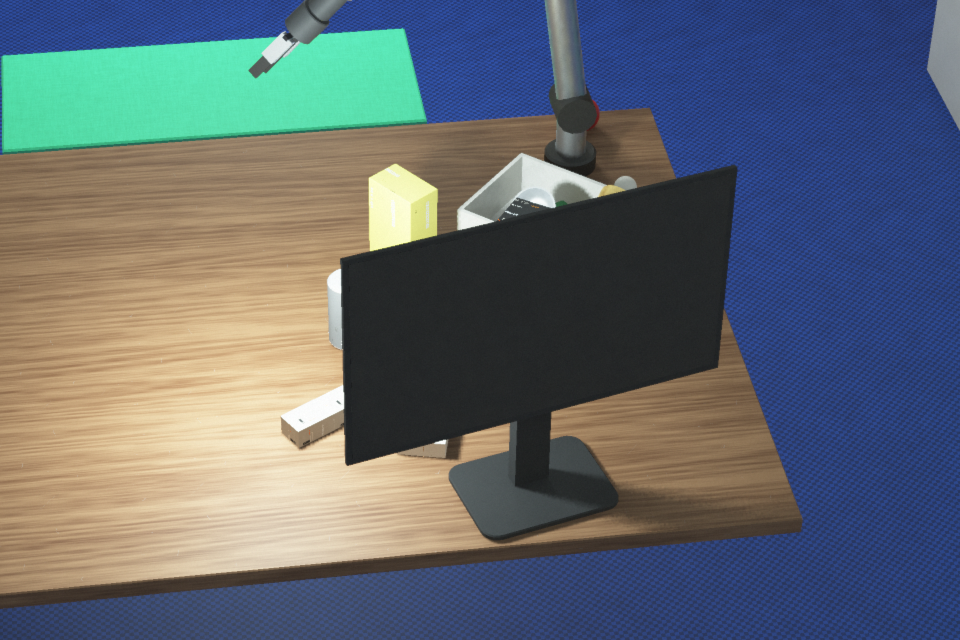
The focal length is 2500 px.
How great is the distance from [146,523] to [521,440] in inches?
22.11

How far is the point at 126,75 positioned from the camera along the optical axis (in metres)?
5.38

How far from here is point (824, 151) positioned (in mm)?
5847

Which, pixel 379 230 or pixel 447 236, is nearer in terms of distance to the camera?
pixel 447 236

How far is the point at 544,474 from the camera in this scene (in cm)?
372.1

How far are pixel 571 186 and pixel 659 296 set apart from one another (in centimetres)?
69.8

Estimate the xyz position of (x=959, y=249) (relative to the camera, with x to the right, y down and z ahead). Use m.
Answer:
(1.067, -0.157, 5.555)

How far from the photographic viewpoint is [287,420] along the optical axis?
148.94 inches

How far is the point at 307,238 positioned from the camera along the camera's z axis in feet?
13.79

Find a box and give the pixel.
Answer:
[400, 208]

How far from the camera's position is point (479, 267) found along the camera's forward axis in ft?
11.19

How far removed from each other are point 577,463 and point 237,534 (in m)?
0.52

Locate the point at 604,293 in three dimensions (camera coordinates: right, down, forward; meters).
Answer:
(0.176, -0.038, 3.534)

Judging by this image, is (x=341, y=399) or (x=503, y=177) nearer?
(x=341, y=399)

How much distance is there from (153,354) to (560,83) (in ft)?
2.79

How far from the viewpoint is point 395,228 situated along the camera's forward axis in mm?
4073

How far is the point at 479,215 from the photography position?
13.810 ft

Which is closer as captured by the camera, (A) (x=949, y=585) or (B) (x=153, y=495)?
(B) (x=153, y=495)
